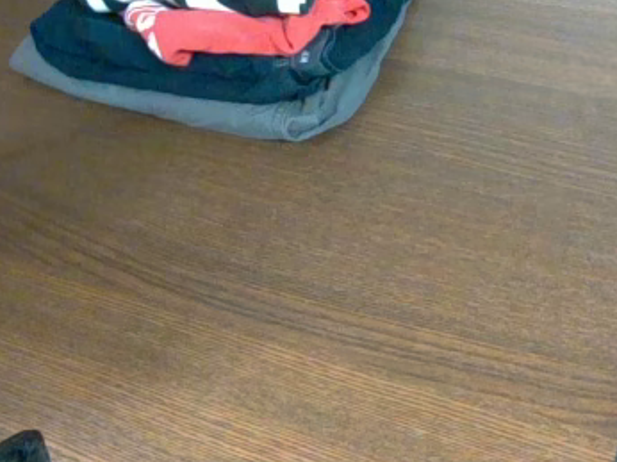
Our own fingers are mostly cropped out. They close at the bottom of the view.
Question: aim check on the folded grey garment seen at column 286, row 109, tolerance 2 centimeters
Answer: Nope

